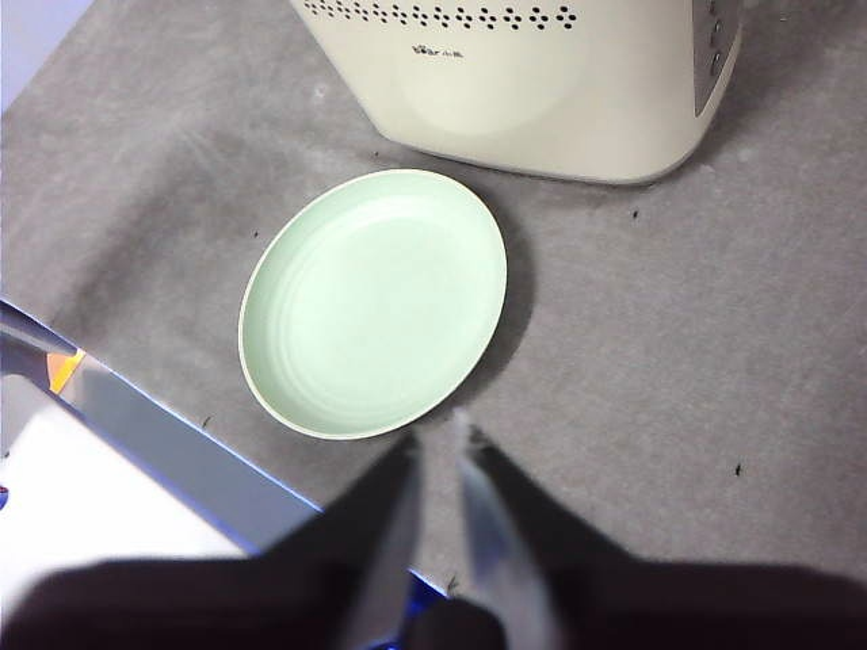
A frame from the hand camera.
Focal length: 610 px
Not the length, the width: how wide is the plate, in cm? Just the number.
19.8
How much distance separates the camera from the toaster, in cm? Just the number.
31.7
